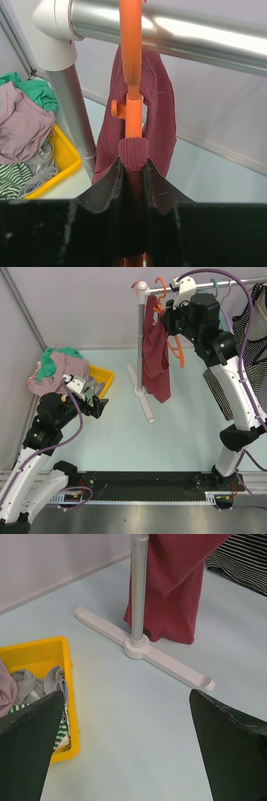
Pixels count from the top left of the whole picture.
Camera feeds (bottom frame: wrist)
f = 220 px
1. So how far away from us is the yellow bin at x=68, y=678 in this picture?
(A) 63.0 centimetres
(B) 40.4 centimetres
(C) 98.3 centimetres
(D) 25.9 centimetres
B
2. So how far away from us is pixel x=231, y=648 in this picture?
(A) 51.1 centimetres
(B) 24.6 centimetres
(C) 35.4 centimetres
A
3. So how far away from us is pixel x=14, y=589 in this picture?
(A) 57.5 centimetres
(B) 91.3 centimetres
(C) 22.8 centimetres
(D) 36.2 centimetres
A
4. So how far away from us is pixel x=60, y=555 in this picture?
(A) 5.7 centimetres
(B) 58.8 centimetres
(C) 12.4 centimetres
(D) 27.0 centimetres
B
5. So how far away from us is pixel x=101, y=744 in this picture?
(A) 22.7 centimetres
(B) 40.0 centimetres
B
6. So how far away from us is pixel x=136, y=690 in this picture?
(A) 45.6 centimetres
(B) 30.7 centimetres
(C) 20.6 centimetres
A
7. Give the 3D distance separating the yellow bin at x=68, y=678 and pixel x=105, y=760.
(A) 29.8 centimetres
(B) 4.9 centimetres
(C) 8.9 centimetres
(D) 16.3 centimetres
D
